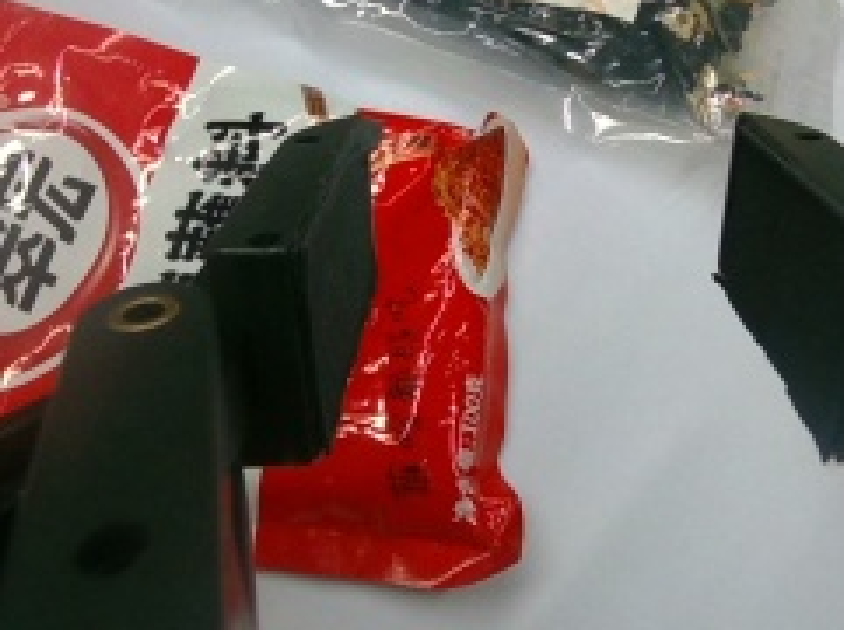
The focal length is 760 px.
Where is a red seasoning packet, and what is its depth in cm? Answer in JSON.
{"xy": [397, 516], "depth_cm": 18.1}
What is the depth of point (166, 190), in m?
0.230
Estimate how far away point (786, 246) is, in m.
0.093
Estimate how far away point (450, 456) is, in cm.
18.7
